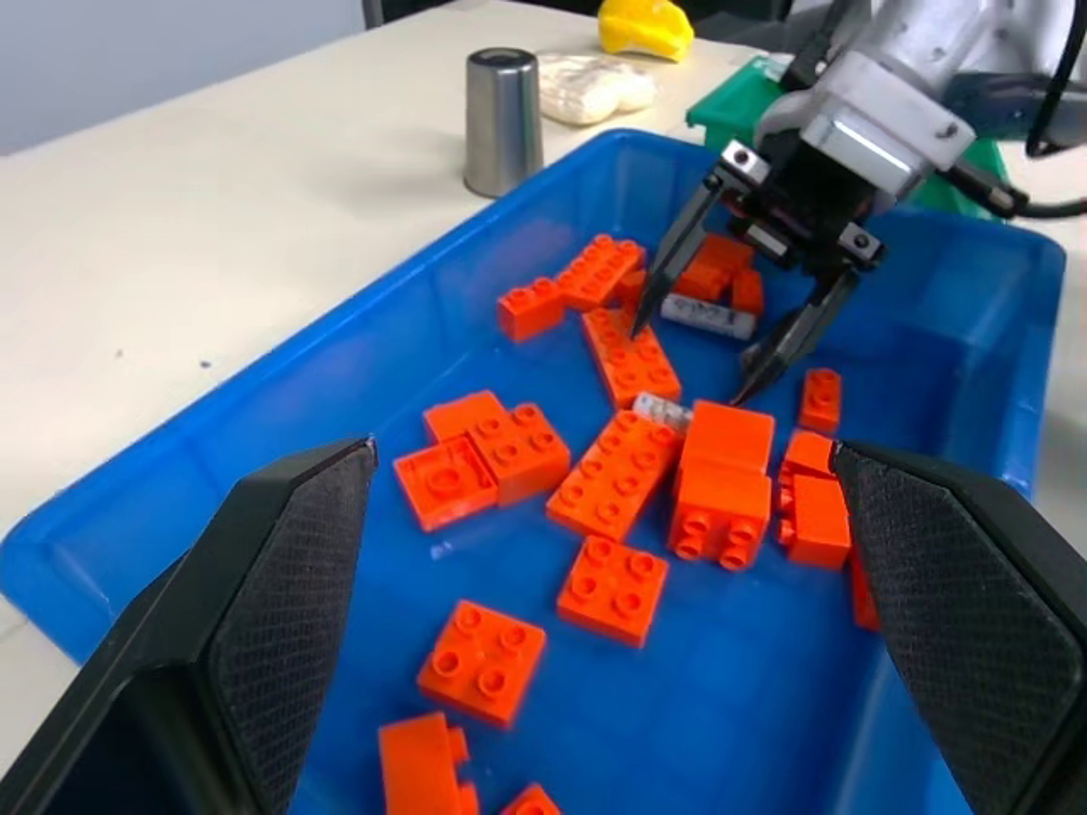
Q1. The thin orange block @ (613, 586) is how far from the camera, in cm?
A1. 22.2 centimeters

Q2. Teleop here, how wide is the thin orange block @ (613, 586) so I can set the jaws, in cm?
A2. 3.0 centimeters

